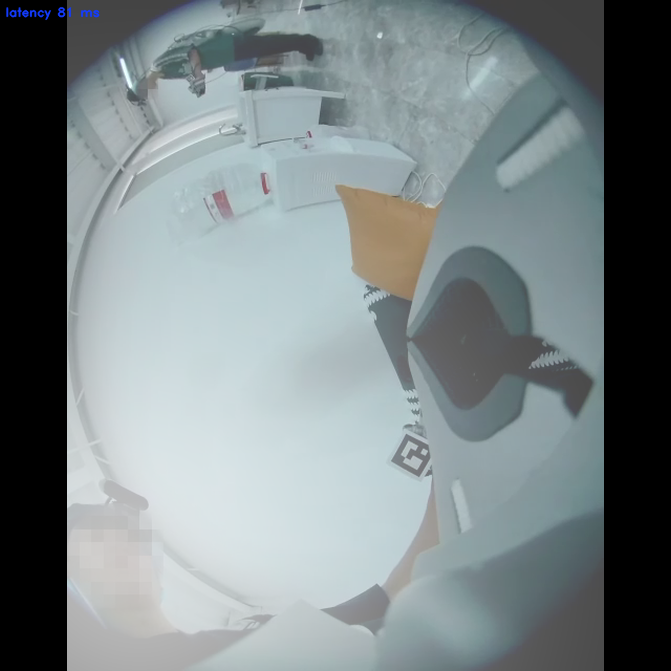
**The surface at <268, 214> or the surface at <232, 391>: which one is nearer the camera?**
the surface at <232, 391>

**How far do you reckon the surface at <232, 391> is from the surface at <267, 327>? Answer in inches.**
about 12in

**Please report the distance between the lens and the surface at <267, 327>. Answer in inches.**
about 25in

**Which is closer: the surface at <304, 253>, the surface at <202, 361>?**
the surface at <202, 361>

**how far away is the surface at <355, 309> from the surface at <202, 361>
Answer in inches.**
about 29in

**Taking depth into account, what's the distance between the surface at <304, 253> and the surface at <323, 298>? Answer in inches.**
about 10in

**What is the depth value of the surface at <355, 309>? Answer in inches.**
about 28in

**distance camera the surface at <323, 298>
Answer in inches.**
about 27in

